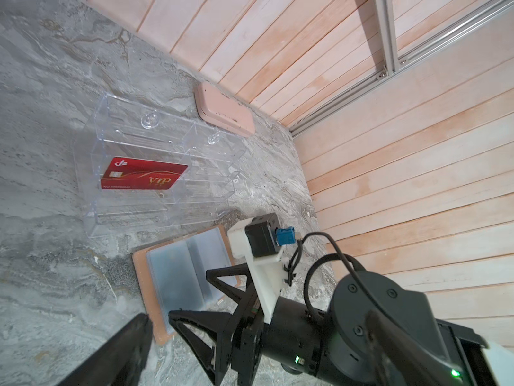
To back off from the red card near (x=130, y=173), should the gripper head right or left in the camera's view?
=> Right
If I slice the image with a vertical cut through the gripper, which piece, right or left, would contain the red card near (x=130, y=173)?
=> Left
